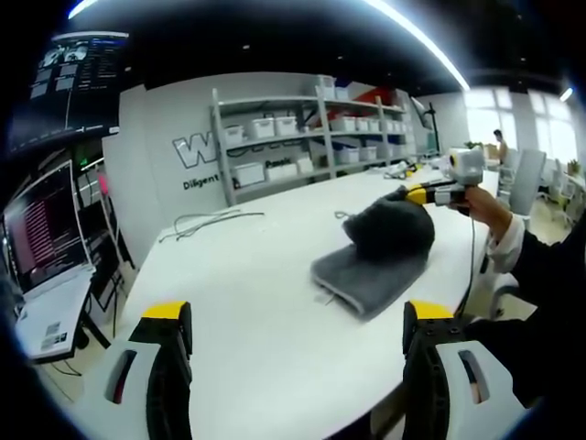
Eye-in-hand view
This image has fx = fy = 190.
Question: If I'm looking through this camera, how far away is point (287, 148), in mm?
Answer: 3123 millimeters from the camera.

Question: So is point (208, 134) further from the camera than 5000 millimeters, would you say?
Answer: nope

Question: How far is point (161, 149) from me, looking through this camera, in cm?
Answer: The depth is 211.1 centimeters.

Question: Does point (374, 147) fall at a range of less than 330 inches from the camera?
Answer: yep

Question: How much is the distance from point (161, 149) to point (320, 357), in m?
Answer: It's about 2.927 meters.

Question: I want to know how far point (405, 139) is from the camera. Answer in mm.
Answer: I'd say 4252 millimeters.

